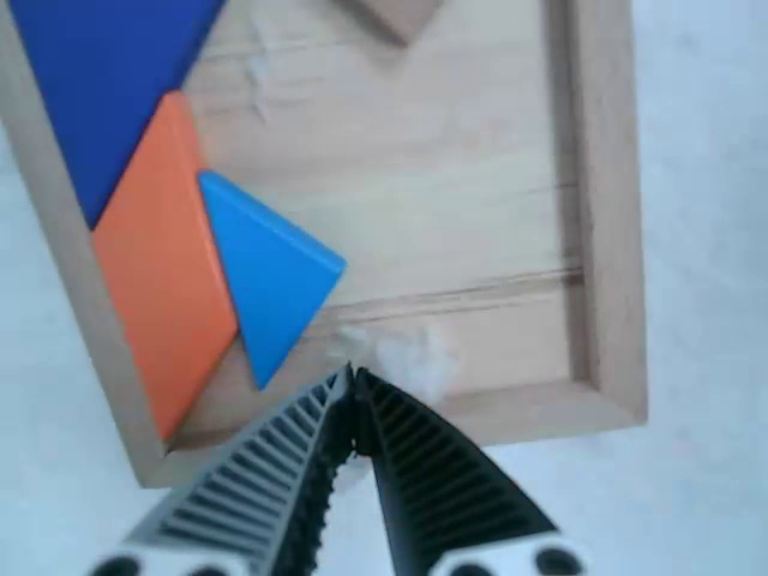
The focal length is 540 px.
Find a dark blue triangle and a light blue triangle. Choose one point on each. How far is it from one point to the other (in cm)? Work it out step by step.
Dark blue triangle: at (114, 72), depth ≈ 9.9 cm
Light blue triangle: at (270, 270), depth ≈ 11.0 cm
Offset in the image plane ≈ 4.4 cm
Depth offset = 11.0 − 9.9 = 1.1 cm
Distance = √(offset in the image plane² + depth offset²) = √(4.4² + 1.1²) = 4.5 cm
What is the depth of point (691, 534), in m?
0.14
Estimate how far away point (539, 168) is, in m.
0.11
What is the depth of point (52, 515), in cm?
14.6
